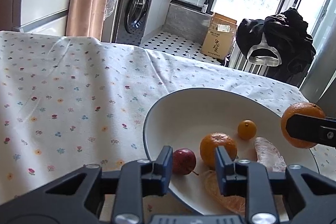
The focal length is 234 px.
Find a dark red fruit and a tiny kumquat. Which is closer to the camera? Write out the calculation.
Dark red fruit: at (184, 161), depth ≈ 21.2 cm
Tiny kumquat: at (247, 129), depth ≈ 29.1 cm
Depths: 21.2 < 29.1
Answer: dark red fruit
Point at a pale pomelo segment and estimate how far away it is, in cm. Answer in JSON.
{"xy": [270, 158], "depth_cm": 25.2}
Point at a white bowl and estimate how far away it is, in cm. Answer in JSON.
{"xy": [166, 106], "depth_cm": 26.2}
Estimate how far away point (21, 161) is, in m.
0.161
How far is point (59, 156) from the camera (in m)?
0.195
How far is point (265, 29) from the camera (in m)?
1.146
